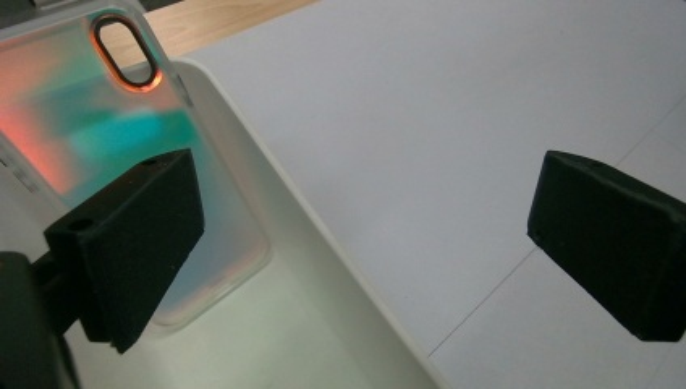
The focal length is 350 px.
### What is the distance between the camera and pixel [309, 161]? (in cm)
25.8 centimeters

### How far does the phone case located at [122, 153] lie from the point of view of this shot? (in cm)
16.7 centimeters

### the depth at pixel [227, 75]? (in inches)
11.5 inches

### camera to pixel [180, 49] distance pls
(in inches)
12.9 inches

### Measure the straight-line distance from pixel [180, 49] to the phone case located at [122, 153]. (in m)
0.203 meters

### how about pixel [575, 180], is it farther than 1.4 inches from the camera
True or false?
true

